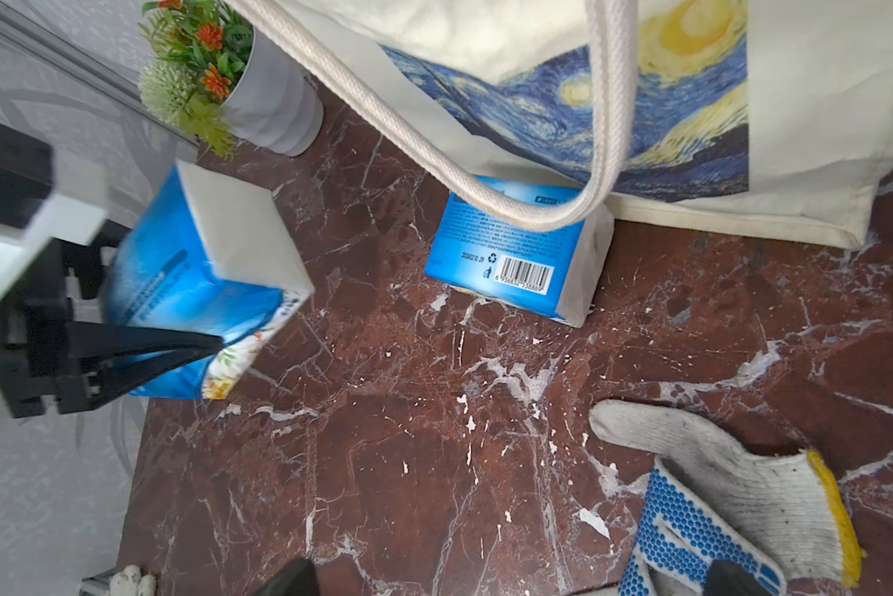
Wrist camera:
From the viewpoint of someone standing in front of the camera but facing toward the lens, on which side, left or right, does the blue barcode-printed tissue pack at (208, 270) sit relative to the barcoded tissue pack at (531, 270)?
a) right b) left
a

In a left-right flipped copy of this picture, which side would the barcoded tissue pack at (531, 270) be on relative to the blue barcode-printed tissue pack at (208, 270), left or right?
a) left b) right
a

